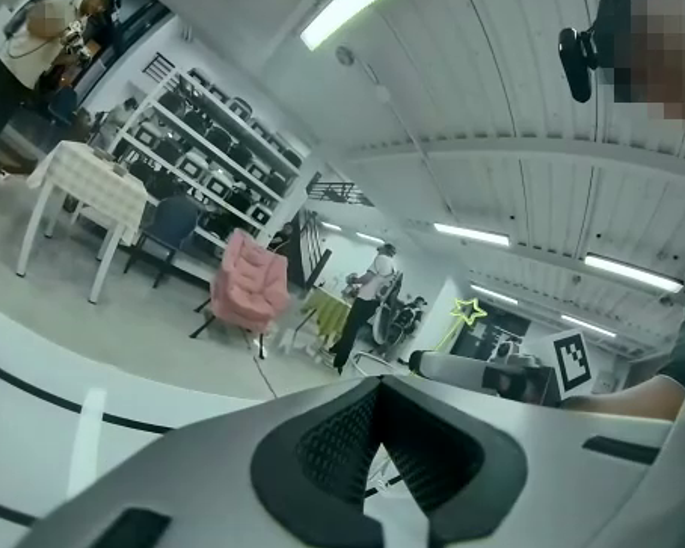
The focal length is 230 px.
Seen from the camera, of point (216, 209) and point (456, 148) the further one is point (216, 209).
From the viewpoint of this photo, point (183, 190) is two hundred thirty centimetres away.
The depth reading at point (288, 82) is two hundred fifty centimetres.
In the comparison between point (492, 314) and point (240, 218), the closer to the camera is point (240, 218).
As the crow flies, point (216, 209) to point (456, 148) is two hundred eighty-seven centimetres.
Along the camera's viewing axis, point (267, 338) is two hundred forty-three centimetres out.
